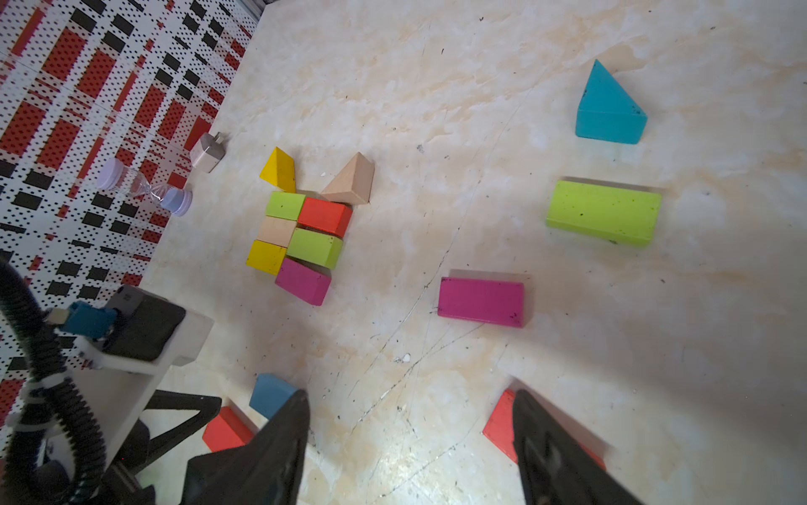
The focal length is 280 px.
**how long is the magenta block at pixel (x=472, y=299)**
59 millimeters.

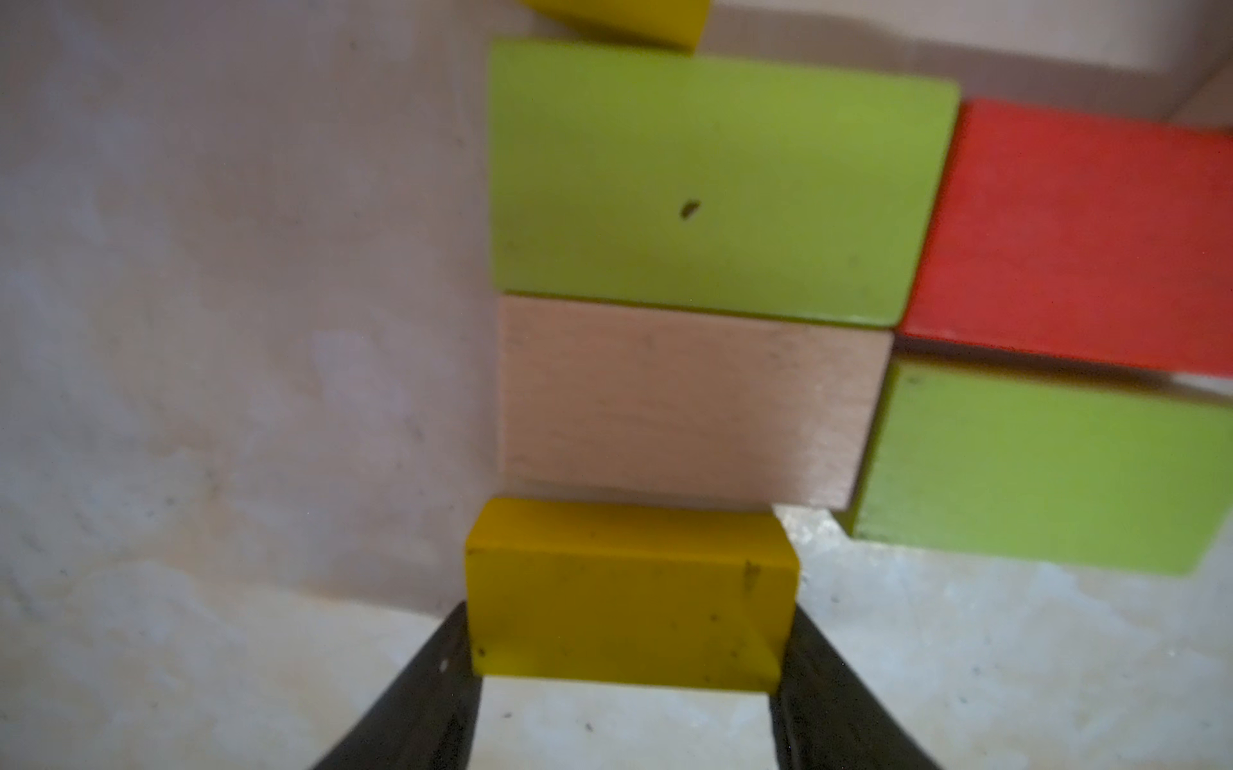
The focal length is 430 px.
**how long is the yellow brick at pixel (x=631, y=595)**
58 millimeters.

